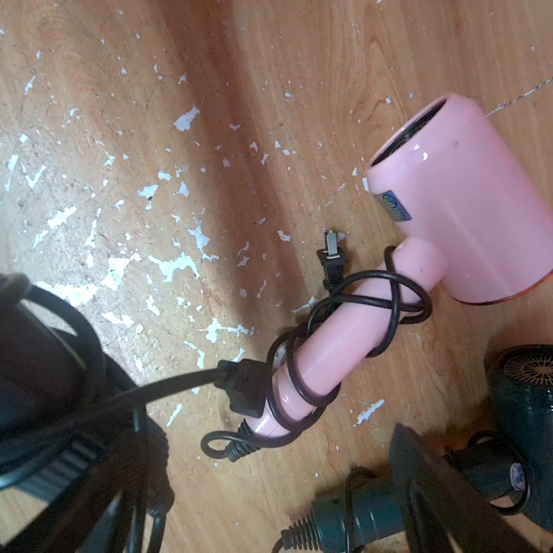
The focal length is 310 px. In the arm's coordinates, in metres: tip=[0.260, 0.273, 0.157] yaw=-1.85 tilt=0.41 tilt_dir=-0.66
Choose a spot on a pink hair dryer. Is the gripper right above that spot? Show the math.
Pink hair dryer: at (487, 240)
Going straight down, the gripper lands at: (241, 324)
Error right in the picture: about 0.142 m
Error up in the picture: about 0.059 m
Picture right, in the arm's axes = (cos(yaw), sin(yaw)) = (cos(-1.85), sin(-1.85)) = (-0.276, -0.961)
Picture up, in the arm's axes = (-sin(yaw), cos(yaw)) = (0.961, -0.276)
Move = error right * picture right + error up * picture up = 0.142 * (-0.276, -0.961) + 0.059 * (0.961, -0.276) = (0.018, -0.153) m
Target = tip + move = (0.260, 0.273) + (0.018, -0.153) = (0.278, 0.120) m
Length of the move = sqrt(0.018^2 + (-0.153)^2) = 0.154 m
Lined up (within 0.02 m)? 0.154 >= 0.02, so no
